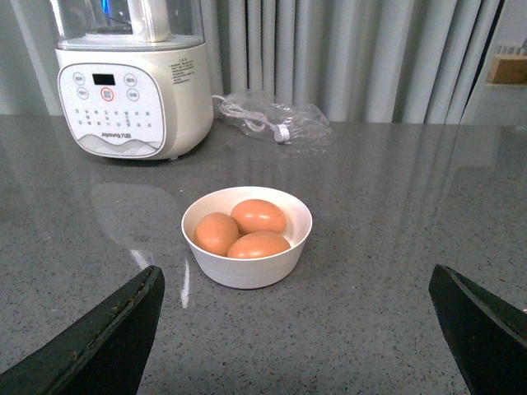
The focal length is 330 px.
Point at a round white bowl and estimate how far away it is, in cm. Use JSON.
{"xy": [235, 273], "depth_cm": 26.7}
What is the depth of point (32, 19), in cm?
65.6
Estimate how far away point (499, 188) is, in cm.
45.3
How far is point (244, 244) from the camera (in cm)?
27.8
